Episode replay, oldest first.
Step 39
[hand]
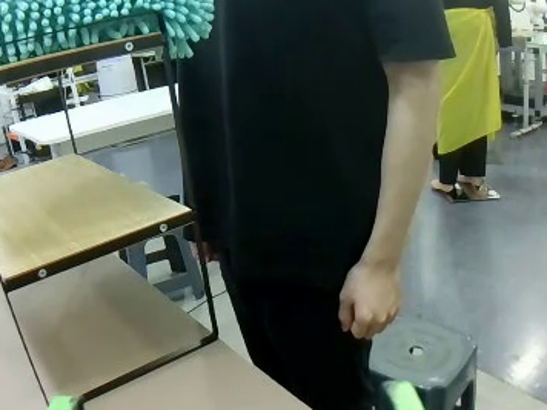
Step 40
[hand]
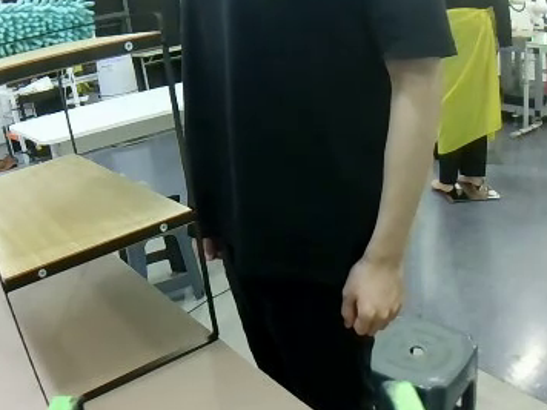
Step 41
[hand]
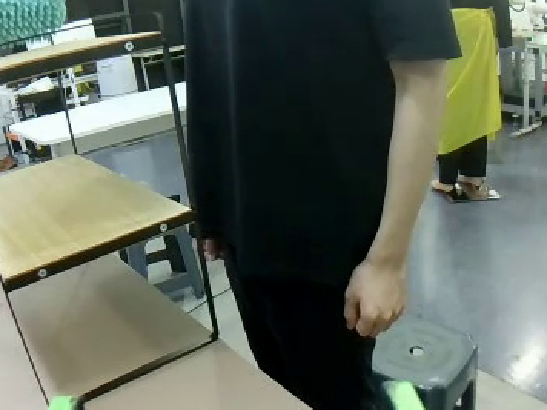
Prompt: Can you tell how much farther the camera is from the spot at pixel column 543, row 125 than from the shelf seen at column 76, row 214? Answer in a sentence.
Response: Along the viewing axis, the spot at pixel column 543, row 125 lies beyond the shelf seen at column 76, row 214 by 3563 mm.

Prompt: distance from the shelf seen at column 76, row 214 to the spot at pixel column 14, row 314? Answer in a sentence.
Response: The real-world distance between the shelf seen at column 76, row 214 and the spot at pixel column 14, row 314 is approximately 231 mm.

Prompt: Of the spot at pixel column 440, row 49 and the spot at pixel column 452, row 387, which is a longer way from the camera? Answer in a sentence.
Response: From the camera's viewpoint, the farther of the spot at pixel column 440, row 49 and the spot at pixel column 452, row 387 is the spot at pixel column 452, row 387.

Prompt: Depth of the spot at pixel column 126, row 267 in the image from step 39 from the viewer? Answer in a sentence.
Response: Seen from the camera, the spot at pixel column 126, row 267 in the image from step 39 lies at a depth of 814 mm.

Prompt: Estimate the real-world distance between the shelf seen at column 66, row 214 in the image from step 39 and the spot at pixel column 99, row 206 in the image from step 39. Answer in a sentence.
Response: A straight line from the shelf seen at column 66, row 214 in the image from step 39 to the spot at pixel column 99, row 206 in the image from step 39 would be 38 mm long.

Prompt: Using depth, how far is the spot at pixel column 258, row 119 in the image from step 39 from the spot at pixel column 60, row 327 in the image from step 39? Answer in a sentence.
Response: The spot at pixel column 258, row 119 in the image from step 39 and the spot at pixel column 60, row 327 in the image from step 39 sit about 372 mm from each other.

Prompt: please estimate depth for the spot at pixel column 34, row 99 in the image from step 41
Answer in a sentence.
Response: From the lens, the spot at pixel column 34, row 99 in the image from step 41 is about 5317 mm away.

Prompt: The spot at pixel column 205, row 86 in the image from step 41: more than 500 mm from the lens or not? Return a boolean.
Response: true

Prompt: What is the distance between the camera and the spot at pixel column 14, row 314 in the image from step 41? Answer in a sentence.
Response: The camera sees the spot at pixel column 14, row 314 in the image from step 41 at a depth of 702 mm.

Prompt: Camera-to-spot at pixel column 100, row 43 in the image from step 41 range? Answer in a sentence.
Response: The z-distance from the camera to the spot at pixel column 100, row 43 in the image from step 41 is 459 mm.

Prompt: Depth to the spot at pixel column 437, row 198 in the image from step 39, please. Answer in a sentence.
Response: The camera is separated from the spot at pixel column 437, row 198 in the image from step 39 by 2977 mm.

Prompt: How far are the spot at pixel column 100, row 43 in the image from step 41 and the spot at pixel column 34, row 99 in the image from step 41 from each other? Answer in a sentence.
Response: The segment joining the spot at pixel column 100, row 43 in the image from step 41 and the spot at pixel column 34, row 99 in the image from step 41 has a length of 5470 mm.

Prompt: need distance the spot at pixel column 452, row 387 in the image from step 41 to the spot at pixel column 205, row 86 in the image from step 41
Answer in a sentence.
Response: As the crow flies, the spot at pixel column 452, row 387 in the image from step 41 to the spot at pixel column 205, row 86 in the image from step 41 is 812 mm.

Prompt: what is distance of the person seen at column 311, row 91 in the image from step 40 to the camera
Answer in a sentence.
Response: The person seen at column 311, row 91 in the image from step 40 sits 646 mm from the camera.

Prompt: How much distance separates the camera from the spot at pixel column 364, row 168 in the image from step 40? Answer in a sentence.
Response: The range from the camera to the spot at pixel column 364, row 168 in the image from step 40 is 673 mm.

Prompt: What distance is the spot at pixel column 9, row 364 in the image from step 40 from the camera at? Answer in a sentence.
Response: The distance between the lens and the spot at pixel column 9, row 364 in the image from step 40 is 595 mm.

